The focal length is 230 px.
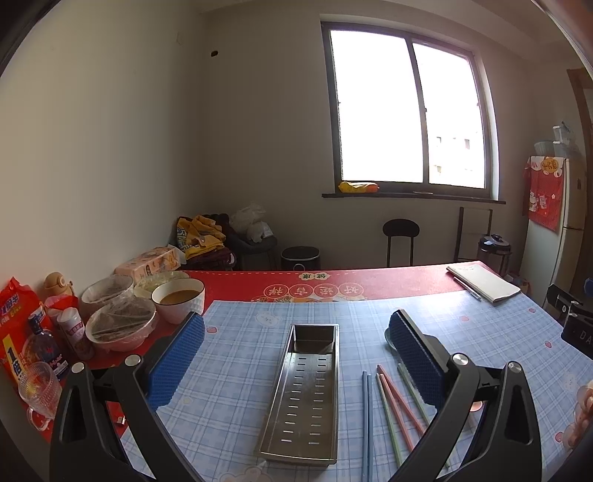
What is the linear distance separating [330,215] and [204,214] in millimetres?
801

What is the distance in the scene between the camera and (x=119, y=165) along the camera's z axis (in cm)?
64.0

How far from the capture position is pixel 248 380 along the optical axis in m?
0.339

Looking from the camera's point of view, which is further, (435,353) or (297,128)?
(297,128)

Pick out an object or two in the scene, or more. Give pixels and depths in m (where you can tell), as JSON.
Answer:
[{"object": "tissue pack", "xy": [148, 261], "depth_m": 0.689}, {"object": "red snack bag", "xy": [17, 326]}, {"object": "small bottle", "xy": [46, 350]}, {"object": "clear glass cup", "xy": [39, 388]}]

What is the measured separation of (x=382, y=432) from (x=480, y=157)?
80.73 inches

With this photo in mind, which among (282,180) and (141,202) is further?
(282,180)

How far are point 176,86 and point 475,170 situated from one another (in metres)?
2.191

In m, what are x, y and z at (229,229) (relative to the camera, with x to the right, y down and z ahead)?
(-0.350, -0.095, 1.203)

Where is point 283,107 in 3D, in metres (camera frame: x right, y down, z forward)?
(-0.071, -0.877, 1.246)

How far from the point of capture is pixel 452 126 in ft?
4.196

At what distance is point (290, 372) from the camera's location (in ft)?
1.176

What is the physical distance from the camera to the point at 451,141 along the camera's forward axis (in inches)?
51.84

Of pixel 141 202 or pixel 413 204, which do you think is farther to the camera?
pixel 413 204

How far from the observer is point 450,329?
40.1 centimetres

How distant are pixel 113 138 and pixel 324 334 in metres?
0.947

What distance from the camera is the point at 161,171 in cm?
91.5

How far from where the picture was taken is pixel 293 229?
1.454 m
